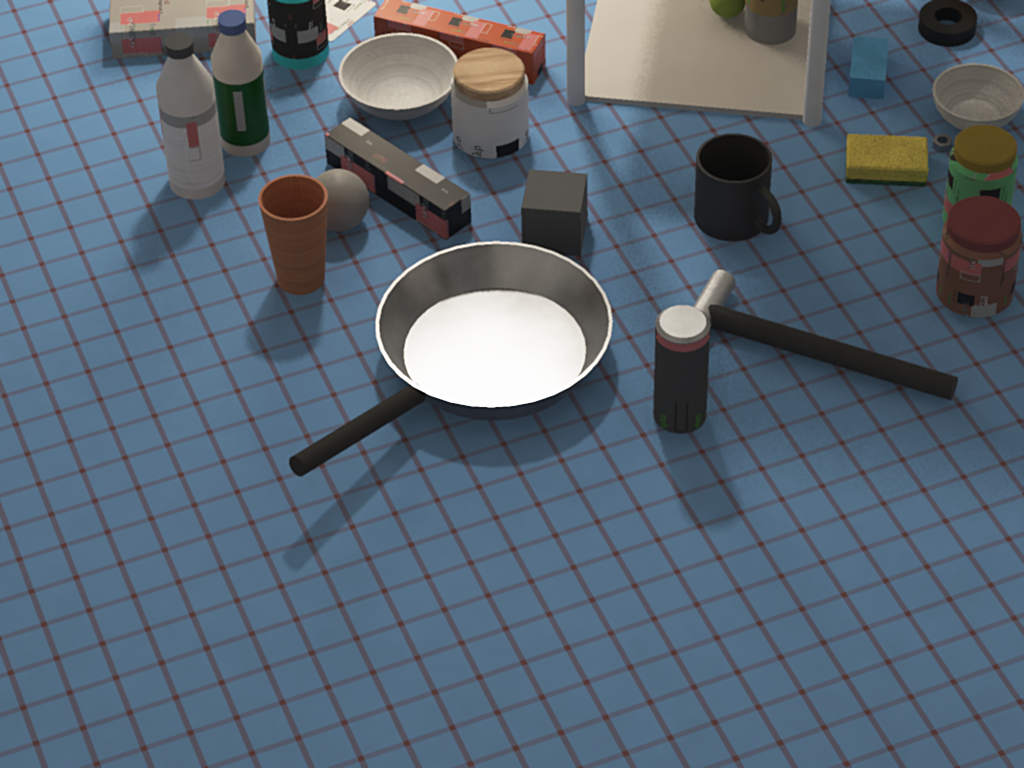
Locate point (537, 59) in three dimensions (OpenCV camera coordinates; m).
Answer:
(0.029, -0.367, 3.106)

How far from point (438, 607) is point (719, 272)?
1.686 ft

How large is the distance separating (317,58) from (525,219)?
0.402 metres

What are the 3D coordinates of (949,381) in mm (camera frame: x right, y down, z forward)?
(436, -2, 2738)

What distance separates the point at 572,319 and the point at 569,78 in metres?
0.354

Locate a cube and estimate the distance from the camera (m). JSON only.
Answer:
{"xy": [555, 211], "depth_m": 2.873}

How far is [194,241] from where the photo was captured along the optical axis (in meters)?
2.943

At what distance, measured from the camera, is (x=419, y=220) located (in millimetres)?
2952

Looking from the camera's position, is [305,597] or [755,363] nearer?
[305,597]

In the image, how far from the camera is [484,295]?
2869mm

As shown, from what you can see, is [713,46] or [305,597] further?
[713,46]

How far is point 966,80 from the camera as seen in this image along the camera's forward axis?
307.5 centimetres

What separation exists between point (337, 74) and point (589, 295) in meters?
0.495

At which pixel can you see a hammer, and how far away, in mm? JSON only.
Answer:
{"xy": [816, 343], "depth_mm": 2781}

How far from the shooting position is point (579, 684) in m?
2.510

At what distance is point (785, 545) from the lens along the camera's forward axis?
262.3 centimetres

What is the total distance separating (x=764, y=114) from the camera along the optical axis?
3068 mm

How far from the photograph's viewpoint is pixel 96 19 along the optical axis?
3218 mm
